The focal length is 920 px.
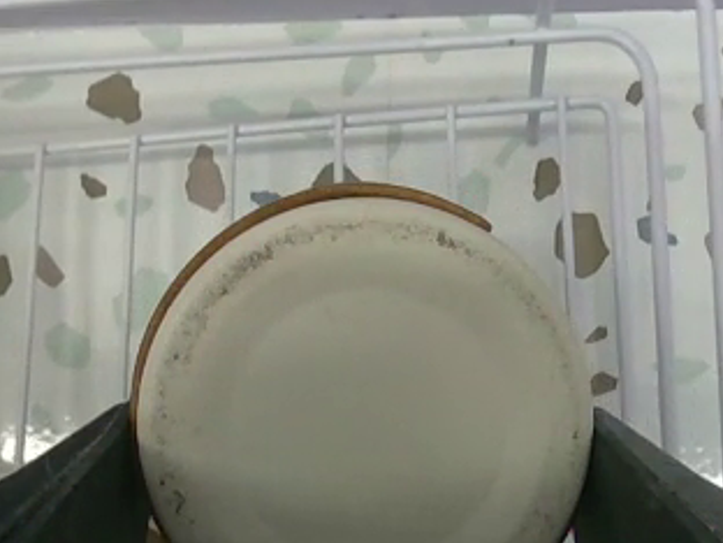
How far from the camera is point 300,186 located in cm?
27.1

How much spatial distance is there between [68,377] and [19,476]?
0.548 ft

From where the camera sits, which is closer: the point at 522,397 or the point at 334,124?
the point at 522,397

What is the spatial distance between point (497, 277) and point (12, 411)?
0.195m

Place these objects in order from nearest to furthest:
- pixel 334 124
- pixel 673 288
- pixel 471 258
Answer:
1. pixel 471 258
2. pixel 673 288
3. pixel 334 124

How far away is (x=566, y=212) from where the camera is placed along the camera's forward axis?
257 mm

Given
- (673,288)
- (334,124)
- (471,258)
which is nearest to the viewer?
(471,258)

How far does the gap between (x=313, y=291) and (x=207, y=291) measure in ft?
0.048

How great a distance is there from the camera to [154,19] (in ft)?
0.945

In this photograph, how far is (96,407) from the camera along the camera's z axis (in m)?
0.266

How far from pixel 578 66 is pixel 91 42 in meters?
0.150

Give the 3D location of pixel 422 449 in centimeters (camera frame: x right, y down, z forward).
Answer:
(0.8, 2.4, 12.5)

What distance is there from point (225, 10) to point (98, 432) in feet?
0.612

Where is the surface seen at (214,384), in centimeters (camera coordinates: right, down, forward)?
(-2.0, 1.5, 12.4)

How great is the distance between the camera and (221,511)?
0.412 feet

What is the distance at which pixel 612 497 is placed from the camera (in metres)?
0.122

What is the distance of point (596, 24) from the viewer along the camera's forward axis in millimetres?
269

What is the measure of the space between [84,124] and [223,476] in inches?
7.43

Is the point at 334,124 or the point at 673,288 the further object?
the point at 334,124

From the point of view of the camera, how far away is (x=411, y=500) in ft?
0.410

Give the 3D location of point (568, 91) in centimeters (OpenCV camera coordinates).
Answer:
(6.0, -5.2, 26.5)

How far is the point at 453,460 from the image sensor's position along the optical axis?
125 millimetres

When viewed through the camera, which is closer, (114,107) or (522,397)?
(522,397)
